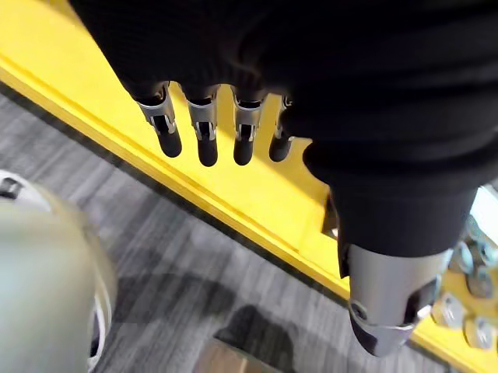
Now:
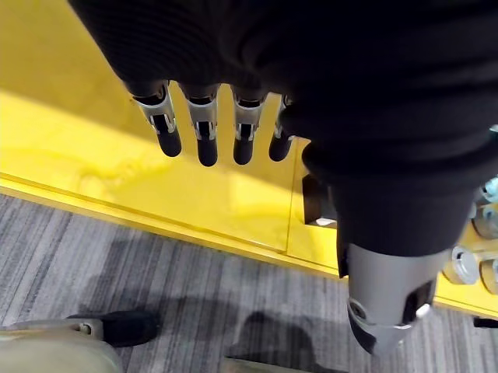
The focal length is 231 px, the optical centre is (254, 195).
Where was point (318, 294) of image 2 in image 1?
[309, 307]
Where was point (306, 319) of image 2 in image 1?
[294, 326]
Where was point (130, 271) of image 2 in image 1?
[150, 234]
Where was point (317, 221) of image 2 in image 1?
[333, 232]
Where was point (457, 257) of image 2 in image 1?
[446, 301]
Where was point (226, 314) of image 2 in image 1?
[223, 298]
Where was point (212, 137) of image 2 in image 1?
on the gripper
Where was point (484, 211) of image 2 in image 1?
[478, 272]
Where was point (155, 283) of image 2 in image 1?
[168, 252]
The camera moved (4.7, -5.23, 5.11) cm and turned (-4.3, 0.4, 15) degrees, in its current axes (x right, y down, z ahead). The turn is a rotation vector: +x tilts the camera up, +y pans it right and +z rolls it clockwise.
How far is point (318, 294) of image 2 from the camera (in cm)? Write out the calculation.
Same point in image 1: (309, 307)
Lens distortion: small
Corrected for the turn = (309, 307) rotated by (4.3, -0.4, -15) degrees = (330, 269)
Shift in y = 269 − 294 = -25 px
Pixels from centre = 269 − 195 = 74 px
Depth = (focal length × move down − pixels from centre × move ahead) / shift = (231 × (-5.23) − 74 × 5.11) / (-25) = (-1208.13 − 378.14) / (-25) = -1586.27 / (-25) = 63.5 cm
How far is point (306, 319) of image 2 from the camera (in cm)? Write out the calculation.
Same point in image 1: (294, 326)
Lens distortion: small
Corrected for the turn = (294, 326) rotated by (4.3, -0.4, -15) degrees = (320, 290)
Shift in y = 290 − 319 = -29 px
Pixels from centre = 290 − 195 = 95 px
Depth = (focal length × move down − pixels from centre × move ahead) / shift = (231 × (-5.23) − 95 × 5.11) / (-29) = (-1208.13 − 485.45) / (-29) = -1693.58 / (-29) = 58.4 cm
